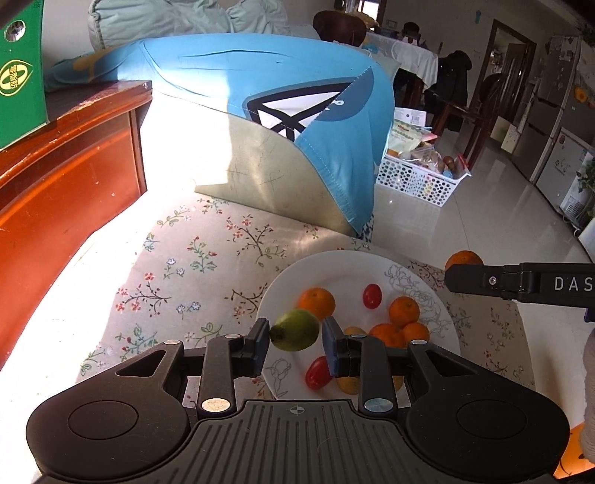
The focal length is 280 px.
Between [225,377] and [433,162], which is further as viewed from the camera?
[433,162]

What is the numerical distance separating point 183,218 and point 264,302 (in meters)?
0.164

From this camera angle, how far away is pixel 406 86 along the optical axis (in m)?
2.284

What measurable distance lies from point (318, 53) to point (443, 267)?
850 mm

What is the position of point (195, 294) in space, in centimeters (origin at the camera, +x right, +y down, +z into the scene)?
(-10.0, 3.7, 25.7)

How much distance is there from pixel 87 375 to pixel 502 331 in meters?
0.462

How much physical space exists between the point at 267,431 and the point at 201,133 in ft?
1.096

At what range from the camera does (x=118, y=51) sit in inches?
9.70

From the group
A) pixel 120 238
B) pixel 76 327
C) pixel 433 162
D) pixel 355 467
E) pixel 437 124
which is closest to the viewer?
pixel 355 467

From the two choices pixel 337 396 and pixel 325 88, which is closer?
pixel 337 396

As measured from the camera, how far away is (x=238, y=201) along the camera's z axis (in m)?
0.356

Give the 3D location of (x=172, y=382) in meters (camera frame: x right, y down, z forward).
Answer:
(-0.039, 0.039, 0.074)

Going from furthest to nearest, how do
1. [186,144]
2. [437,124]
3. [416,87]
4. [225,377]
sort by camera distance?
[416,87], [437,124], [186,144], [225,377]

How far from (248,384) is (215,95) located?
296mm

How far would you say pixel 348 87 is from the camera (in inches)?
9.11

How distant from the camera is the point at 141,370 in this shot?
7.7 centimetres

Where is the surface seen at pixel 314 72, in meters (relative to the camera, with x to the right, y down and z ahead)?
(0.015, -0.181, 0.230)

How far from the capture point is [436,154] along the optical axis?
1.075 metres

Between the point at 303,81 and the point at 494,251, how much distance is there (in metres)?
1.166

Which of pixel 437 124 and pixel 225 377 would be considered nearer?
pixel 225 377

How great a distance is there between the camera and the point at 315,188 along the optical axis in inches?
12.30

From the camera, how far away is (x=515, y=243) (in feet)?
3.695

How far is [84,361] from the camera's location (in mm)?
185
